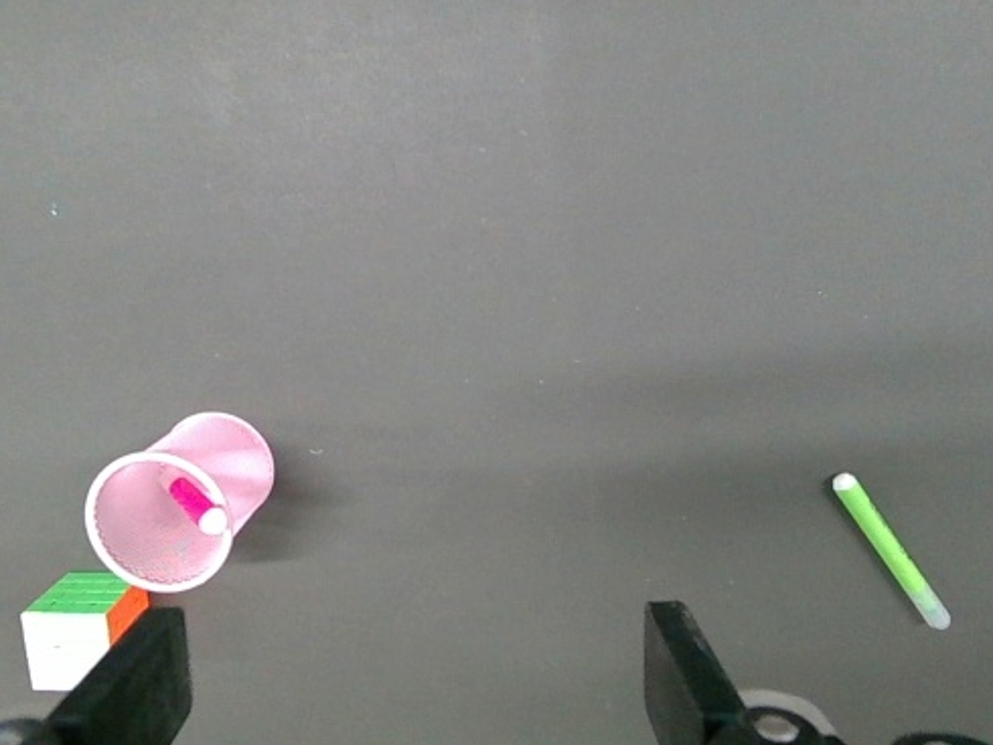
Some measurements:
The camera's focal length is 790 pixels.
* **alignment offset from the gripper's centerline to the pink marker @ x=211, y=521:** 138 mm to the left and 57 mm down.
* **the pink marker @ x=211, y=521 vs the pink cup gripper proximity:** The pink marker.
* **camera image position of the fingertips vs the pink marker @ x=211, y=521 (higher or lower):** Lower.
